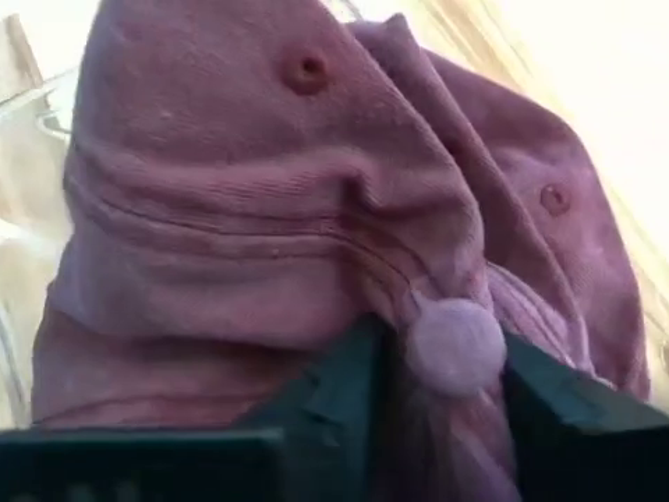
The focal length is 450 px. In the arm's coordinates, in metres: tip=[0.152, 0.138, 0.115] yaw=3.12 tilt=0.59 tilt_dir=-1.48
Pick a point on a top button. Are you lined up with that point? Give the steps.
Top button: at (453, 346)
Spot straight below the gripper: (428, 328)
Error right in the image ≈ 0.003 m
Error up in the image ≈ -0.005 m
Image right, in the arm's axes = (cos(yaw), sin(yaw)) = (cos(3.12), sin(3.12)) = (-1.000, 0.022)
Image up, in the arm's axes = (-sin(yaw), cos(yaw)) = (-0.022, -1.000)
Move = error right × image right + error up × image up = 0.003 × (-1.000, 0.022) + (-0.005) × (-0.022, -1.000) = (-0.003, 0.005) m
Target = tip + move = (0.152, 0.138) + (-0.003, 0.005) = (0.149, 0.143) m
Distance to move = √((-0.003)² + 0.005²) = 0.006 m
Lined up (within 0.02 m)? 0.006 < 0.02, so yes
